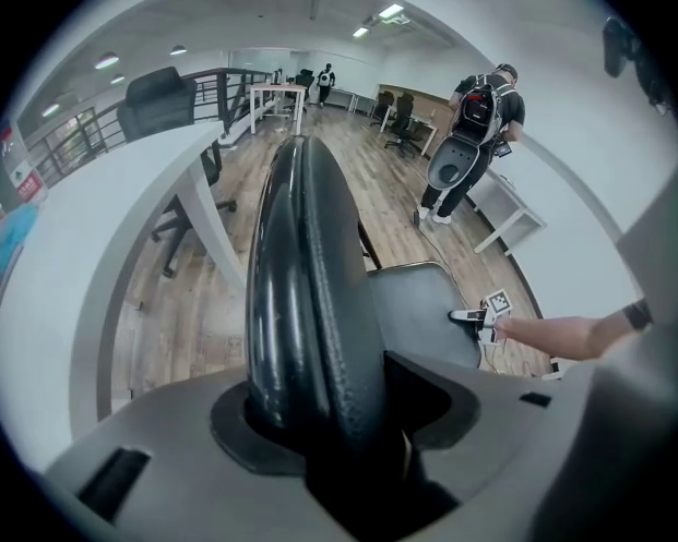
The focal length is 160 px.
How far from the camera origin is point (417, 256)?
1.252 metres

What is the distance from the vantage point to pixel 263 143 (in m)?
1.856

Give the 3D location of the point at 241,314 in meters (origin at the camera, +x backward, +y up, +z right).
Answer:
(-0.794, -0.230, -0.514)

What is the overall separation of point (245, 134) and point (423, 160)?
3421 millimetres

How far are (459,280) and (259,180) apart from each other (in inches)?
79.50

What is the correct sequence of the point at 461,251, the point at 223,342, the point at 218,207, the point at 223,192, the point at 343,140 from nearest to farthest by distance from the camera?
1. the point at 223,342
2. the point at 218,207
3. the point at 223,192
4. the point at 461,251
5. the point at 343,140

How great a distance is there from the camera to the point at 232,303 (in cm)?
81.2

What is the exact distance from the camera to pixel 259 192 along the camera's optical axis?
1271 mm

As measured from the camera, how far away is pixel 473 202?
2206 mm

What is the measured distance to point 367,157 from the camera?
7.149ft

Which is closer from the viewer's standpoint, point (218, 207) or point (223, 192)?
point (218, 207)

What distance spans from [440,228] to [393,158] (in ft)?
5.747

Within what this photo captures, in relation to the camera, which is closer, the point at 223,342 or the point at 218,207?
the point at 223,342

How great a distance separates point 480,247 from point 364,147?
2389 millimetres

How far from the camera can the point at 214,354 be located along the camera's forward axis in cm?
66.6

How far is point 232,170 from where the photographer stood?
54.80 inches

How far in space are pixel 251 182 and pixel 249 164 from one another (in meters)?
0.429

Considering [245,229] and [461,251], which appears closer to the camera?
[245,229]

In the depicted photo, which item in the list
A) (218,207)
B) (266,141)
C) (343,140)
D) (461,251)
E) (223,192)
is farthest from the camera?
(343,140)

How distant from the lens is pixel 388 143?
2776mm

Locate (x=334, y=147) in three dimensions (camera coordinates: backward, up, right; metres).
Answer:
(-2.147, 1.851, -0.078)

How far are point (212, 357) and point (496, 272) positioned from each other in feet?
8.519

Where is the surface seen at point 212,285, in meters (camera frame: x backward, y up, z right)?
(-0.842, -0.083, -0.744)
